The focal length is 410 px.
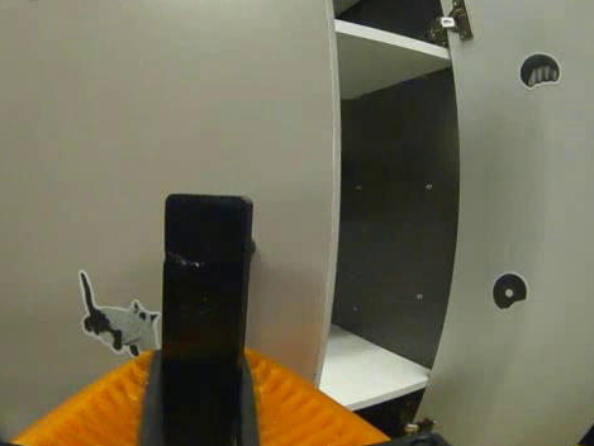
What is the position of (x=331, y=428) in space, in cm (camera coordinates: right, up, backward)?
(1.3, -6.5, -10.0)

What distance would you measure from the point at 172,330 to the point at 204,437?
5.1cm

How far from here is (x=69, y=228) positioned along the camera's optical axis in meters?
0.143

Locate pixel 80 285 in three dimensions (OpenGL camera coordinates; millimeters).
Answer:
(-86, -32, -147)

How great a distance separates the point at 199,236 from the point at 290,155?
5.6cm

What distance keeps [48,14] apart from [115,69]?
1.90 inches

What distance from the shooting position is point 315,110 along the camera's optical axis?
15.0cm

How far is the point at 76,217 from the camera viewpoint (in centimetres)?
14.3

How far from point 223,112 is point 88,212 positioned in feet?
0.231

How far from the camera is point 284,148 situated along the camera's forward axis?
152mm

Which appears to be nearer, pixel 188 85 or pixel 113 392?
pixel 113 392

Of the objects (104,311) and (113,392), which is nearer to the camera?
(113,392)

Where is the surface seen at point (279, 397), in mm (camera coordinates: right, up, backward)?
(-2, -63, -119)

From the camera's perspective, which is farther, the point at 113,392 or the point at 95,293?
the point at 95,293

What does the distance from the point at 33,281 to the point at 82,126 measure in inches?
3.07

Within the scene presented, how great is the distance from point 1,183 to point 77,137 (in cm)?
4.1

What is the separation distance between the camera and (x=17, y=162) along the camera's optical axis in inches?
5.29

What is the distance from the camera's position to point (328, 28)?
145mm

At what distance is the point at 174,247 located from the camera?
116 mm

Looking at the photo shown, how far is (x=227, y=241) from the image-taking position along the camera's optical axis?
0.119 meters

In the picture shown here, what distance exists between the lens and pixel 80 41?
0.442 ft
